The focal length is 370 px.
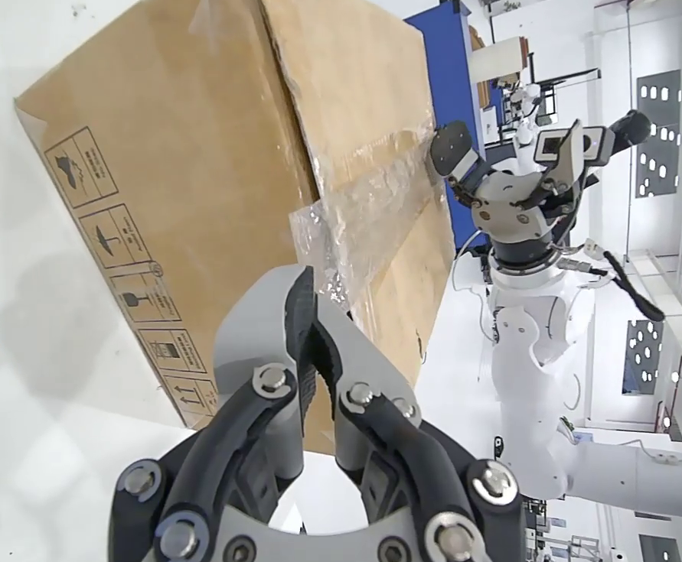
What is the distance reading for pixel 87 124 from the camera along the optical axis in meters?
0.167

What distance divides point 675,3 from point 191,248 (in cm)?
909.2

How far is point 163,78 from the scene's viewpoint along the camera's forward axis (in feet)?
0.466

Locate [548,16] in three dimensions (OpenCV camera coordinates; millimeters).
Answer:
(3527, -4504, 6361)

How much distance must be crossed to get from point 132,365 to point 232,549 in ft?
0.688

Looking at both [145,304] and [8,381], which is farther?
[145,304]

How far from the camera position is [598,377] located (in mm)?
6032

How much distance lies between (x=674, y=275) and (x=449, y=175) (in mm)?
8414

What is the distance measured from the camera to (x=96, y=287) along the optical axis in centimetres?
21.5

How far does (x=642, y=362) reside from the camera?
19.068 ft

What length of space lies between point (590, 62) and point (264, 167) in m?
8.375

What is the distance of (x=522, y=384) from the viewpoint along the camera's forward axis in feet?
1.508

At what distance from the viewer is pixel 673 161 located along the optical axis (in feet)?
20.334

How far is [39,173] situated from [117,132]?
7.2 cm

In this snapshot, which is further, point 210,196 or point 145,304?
point 145,304

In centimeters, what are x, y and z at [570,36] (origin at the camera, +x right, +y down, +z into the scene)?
(389.1, -415.2, 634.6)

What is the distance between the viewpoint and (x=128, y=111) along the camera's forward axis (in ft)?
0.509

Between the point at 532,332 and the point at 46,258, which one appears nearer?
the point at 46,258

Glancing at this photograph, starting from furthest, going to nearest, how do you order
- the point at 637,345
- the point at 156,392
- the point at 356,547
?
the point at 637,345 > the point at 156,392 > the point at 356,547

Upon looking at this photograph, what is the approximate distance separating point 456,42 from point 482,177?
0.711 m

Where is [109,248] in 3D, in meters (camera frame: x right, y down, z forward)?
(-0.134, -0.019, 0.203)

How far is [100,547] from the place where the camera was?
196 mm

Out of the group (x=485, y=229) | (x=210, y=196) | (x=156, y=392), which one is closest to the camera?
(x=210, y=196)
